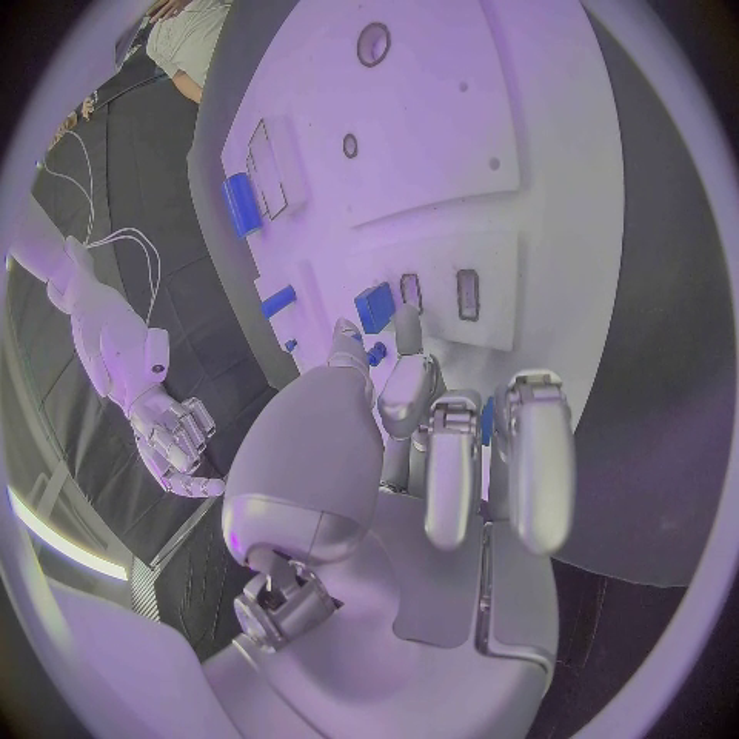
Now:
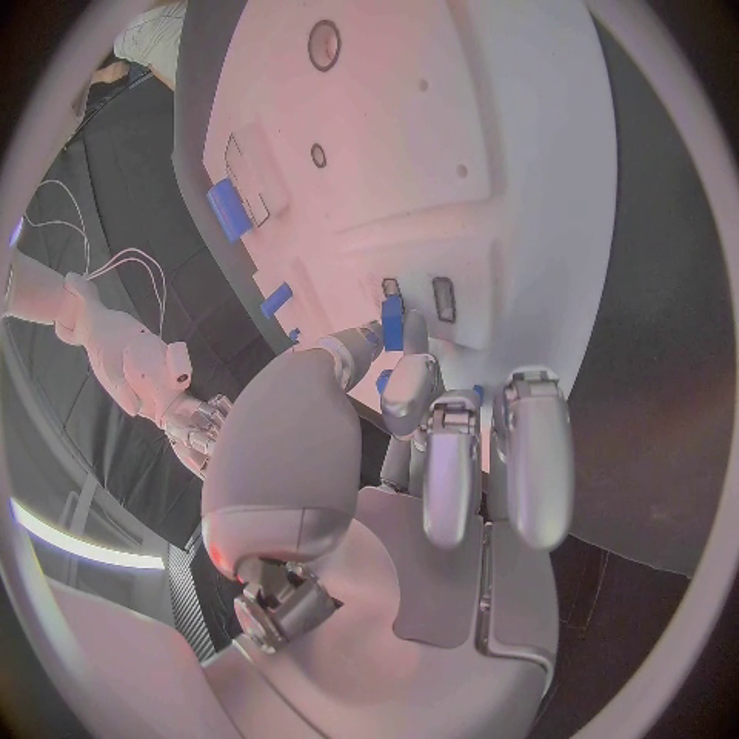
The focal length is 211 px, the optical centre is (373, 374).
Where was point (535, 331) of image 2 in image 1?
[555, 328]
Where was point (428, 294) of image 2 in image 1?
[451, 289]
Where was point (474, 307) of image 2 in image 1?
[498, 301]
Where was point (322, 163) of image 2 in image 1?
[353, 154]
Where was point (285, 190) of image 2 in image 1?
[306, 183]
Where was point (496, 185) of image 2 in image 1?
[523, 182]
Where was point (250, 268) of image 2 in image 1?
[251, 272]
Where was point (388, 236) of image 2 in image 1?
[412, 230]
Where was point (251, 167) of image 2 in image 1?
[276, 153]
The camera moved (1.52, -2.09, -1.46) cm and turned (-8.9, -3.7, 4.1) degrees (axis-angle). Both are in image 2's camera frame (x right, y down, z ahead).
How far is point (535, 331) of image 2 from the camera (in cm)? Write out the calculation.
Match in image 1: (555, 328)
Lens distortion: too large to triangulate
Depth by eye ≈ 8.8 cm
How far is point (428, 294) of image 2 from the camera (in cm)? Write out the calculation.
Match in image 1: (451, 289)
Lens distortion: too large to triangulate
Depth by eye ≈ 11.5 cm
